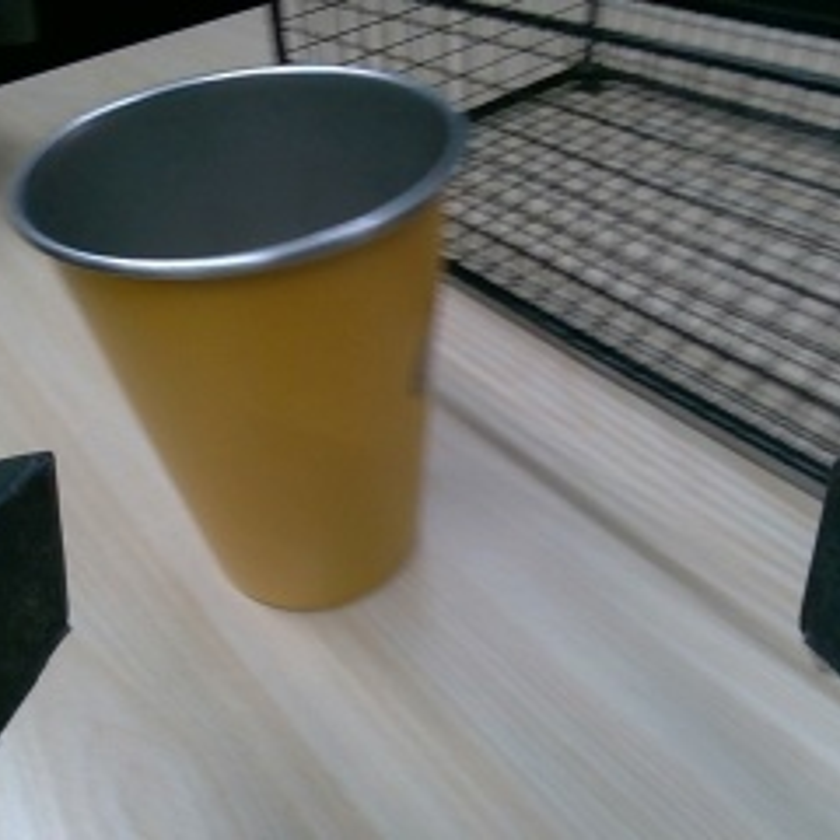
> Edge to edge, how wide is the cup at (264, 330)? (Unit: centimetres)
6.6
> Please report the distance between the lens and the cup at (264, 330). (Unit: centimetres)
12.6
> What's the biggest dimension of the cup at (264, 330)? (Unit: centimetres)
10.3
